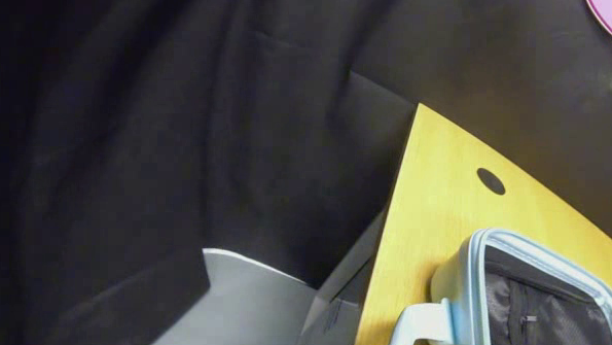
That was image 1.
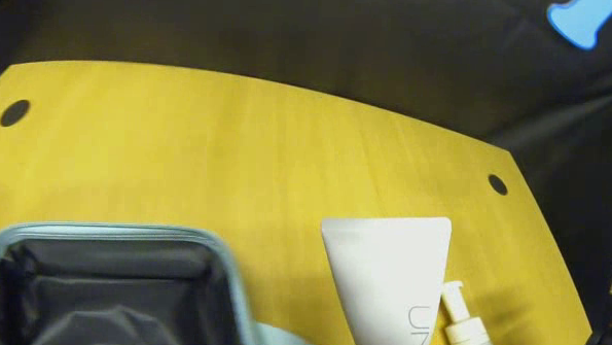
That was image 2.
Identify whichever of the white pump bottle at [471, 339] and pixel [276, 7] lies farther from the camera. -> pixel [276, 7]
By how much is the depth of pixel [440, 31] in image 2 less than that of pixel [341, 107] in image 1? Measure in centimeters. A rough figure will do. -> 11cm
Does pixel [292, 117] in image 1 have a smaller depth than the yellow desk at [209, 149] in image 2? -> no
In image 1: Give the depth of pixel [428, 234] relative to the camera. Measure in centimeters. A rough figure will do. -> approx. 29cm
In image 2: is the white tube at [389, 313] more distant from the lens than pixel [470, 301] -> no
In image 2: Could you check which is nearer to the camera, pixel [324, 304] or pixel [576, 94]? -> pixel [324, 304]
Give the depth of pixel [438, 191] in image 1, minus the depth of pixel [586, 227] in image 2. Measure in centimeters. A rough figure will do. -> -23cm
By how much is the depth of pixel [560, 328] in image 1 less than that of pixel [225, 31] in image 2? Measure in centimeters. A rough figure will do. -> 28cm
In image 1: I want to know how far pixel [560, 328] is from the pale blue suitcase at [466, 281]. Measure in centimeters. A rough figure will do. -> approx. 14cm
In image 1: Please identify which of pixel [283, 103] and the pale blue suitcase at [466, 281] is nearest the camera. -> the pale blue suitcase at [466, 281]
